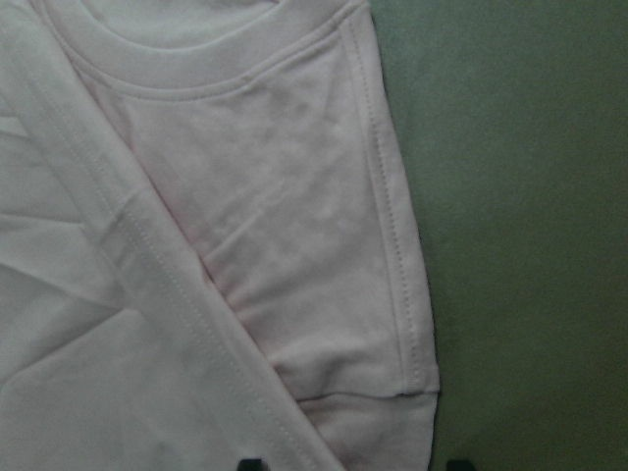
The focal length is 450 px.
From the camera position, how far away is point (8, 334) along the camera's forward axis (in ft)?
0.62

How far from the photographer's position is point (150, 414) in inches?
6.75

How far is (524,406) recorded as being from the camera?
140mm

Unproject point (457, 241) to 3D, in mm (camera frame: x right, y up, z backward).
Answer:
(47, -3, -149)

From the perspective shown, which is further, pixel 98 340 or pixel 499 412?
pixel 98 340

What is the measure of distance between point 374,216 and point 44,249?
138 mm

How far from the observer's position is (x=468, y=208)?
0.488 feet

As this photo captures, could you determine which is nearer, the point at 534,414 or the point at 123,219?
the point at 534,414

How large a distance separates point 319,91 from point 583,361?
0.405 feet

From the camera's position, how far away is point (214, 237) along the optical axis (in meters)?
0.17

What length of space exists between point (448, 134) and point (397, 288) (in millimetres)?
54

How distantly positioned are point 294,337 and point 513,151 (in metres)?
0.10

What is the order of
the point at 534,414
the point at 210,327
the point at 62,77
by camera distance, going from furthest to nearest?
the point at 62,77 > the point at 210,327 > the point at 534,414

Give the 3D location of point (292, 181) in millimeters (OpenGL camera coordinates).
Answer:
(-8, 19, -164)

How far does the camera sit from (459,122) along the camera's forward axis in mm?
151

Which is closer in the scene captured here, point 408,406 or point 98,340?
point 408,406

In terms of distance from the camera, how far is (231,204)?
0.17 m

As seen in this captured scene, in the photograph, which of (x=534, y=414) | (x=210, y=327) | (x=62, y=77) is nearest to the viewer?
(x=534, y=414)

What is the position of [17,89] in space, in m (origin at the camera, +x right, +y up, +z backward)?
(-0.130, 0.063, -0.196)

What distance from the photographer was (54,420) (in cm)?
18.1

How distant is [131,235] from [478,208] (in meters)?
0.13

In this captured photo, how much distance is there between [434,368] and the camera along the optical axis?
147 mm

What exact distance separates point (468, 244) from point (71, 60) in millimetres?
179
